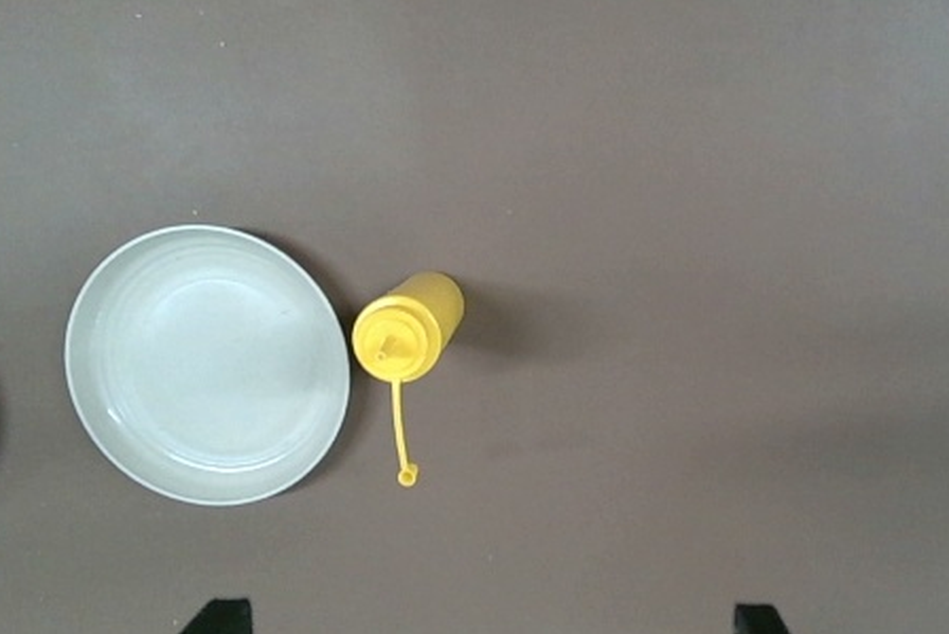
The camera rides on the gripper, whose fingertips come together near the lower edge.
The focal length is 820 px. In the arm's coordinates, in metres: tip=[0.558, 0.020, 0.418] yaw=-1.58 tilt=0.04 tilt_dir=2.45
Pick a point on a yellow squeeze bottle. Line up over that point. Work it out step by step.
Yellow squeeze bottle: pixel (405, 329)
Spot straight below the gripper: (546, 322)
Offset right in the picture ≈ -0.069 m
Offset up in the picture ≈ 0.019 m
Picture right, in the arm's axes = (cos(yaw), sin(yaw)) = (cos(-1.58), sin(-1.58)) = (-0.009, -1.000)
Picture up, in the arm's axes = (-sin(yaw), cos(yaw)) = (1.000, -0.009)
Move = offset right × picture right + offset up × picture up = -0.069 × (-0.009, -1.000) + 0.019 × (1.000, -0.009) = (0.020, 0.069) m
Target = tip + move = (0.558, 0.020) + (0.020, 0.069) = (0.578, 0.089) m
Distance to move = √(0.020² + 0.069²) = 0.072 m
Lined up before moving (within 0.02 m)? 0.072 ≥ 0.02, so no
